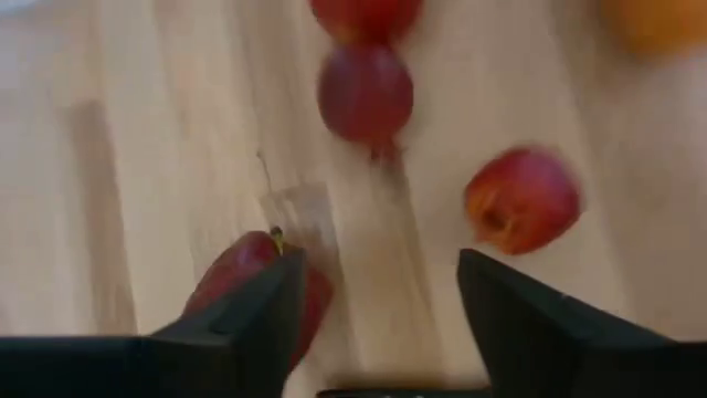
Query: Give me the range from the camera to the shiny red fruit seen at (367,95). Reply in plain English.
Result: Looks like 15.0 cm.
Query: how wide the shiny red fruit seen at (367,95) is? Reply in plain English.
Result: Just about 4.3 cm.
